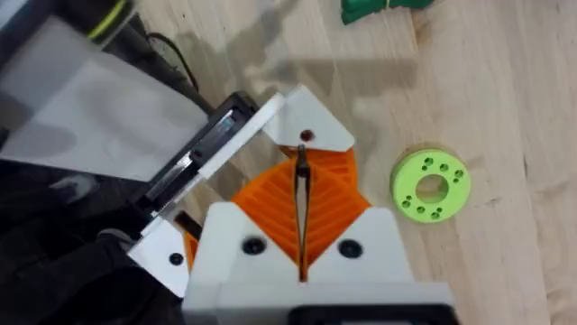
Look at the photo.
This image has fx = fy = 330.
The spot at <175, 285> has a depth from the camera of 226 mm.
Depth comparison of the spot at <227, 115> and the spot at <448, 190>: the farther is the spot at <448, 190>.
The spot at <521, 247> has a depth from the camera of 405 mm.
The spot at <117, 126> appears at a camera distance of 148 mm.
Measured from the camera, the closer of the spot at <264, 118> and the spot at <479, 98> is the spot at <264, 118>.
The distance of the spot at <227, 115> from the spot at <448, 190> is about 285 mm.
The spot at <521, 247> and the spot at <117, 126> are 460 mm apart.
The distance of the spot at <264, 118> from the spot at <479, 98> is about 285 mm.
